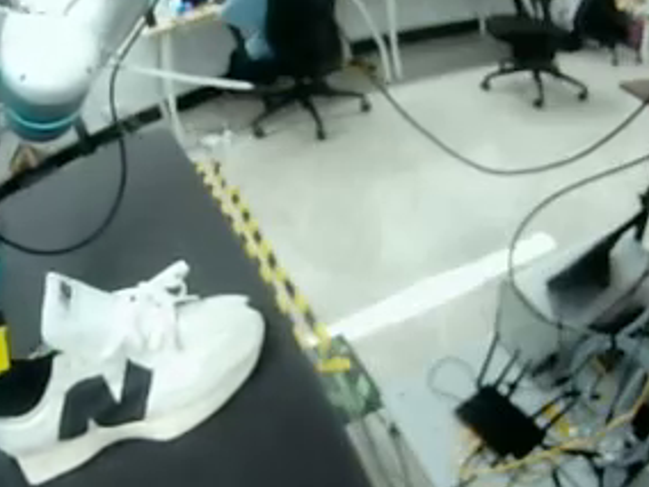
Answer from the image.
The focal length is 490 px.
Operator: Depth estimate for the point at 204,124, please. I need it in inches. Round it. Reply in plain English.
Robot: In this image, the depth of the point at 204,124 is roughly 118 in.
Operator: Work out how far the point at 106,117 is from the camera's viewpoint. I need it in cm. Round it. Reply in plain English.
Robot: The distance from the camera to the point at 106,117 is 306 cm.
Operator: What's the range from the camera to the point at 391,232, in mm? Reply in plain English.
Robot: Relative to the camera, the point at 391,232 sits at a depth of 1834 mm.
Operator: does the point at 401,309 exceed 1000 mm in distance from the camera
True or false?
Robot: True.
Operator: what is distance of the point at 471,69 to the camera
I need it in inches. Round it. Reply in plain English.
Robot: In this image, the depth of the point at 471,69 is roughly 124 in.
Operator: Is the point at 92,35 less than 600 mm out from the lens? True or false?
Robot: True.
